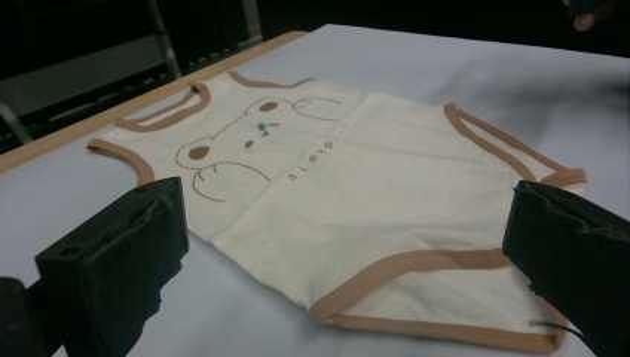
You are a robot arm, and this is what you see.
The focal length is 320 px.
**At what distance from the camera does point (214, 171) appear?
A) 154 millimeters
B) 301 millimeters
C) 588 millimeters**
B

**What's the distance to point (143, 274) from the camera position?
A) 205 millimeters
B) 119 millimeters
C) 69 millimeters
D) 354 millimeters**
C

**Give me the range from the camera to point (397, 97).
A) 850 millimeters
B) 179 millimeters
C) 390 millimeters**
C

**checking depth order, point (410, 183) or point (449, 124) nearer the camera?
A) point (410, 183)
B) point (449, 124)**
A

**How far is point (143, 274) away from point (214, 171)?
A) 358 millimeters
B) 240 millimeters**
B

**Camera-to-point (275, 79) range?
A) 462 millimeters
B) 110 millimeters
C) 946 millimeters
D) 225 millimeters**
A

